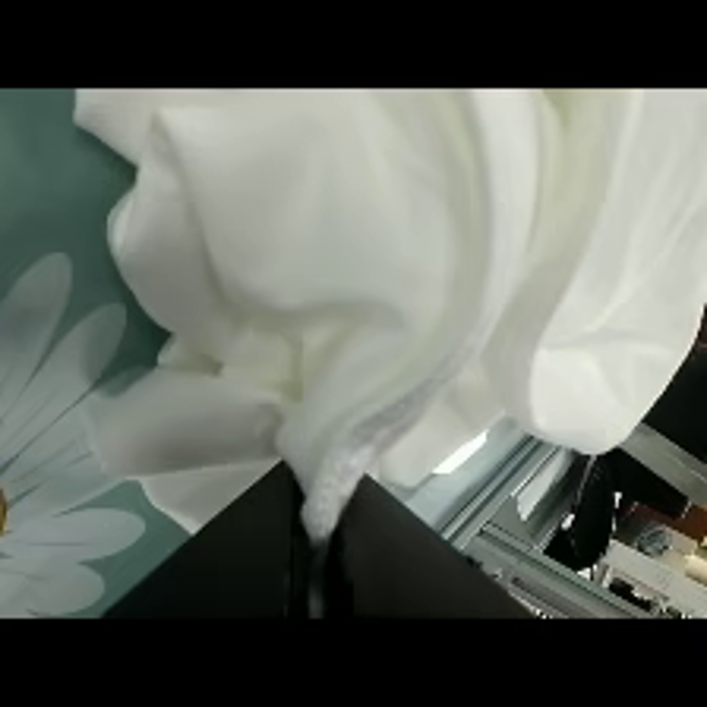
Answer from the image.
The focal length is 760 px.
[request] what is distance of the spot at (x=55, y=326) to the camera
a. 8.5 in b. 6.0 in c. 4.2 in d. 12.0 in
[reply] b.
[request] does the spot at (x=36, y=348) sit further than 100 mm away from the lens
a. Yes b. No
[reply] a.
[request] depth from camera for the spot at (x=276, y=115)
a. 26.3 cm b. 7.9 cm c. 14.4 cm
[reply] c.
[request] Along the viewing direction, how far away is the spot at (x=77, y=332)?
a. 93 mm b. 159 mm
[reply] b.
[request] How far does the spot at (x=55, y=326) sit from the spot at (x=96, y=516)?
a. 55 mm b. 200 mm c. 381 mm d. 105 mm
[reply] a.
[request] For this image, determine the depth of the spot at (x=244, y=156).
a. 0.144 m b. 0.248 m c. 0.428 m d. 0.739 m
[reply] a.
